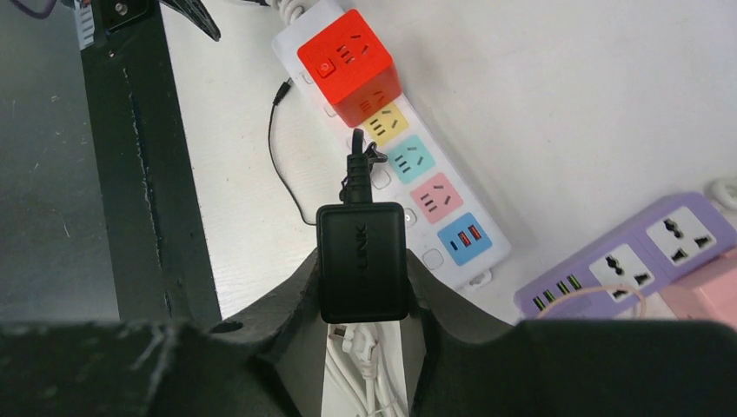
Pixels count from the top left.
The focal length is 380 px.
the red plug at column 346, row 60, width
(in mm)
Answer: approx. 58 millimetres
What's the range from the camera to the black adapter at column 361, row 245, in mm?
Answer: approx. 115 millimetres
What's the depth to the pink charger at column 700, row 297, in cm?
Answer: approx. 25 centimetres
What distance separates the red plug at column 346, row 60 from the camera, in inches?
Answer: approx. 11 inches
